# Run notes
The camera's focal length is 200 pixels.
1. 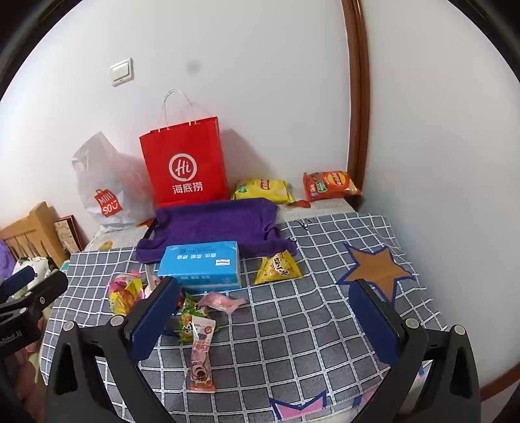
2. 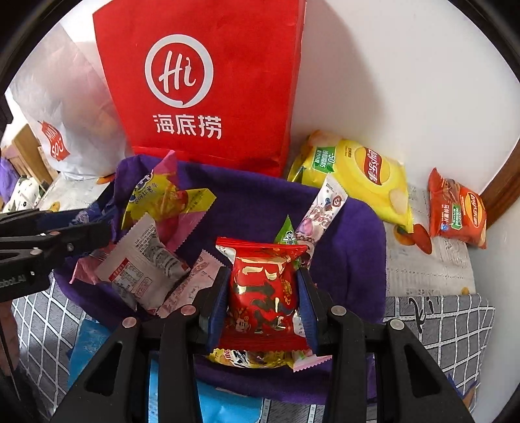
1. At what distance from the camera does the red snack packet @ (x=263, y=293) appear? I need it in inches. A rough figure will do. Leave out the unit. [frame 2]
4
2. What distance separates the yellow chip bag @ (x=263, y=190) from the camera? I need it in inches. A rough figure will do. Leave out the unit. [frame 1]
24
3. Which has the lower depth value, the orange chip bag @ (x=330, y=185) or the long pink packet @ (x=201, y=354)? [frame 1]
long pink packet
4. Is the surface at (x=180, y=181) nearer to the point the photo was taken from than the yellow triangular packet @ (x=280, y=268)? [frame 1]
no
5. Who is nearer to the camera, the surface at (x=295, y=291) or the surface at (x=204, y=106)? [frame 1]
surface at (x=295, y=291)
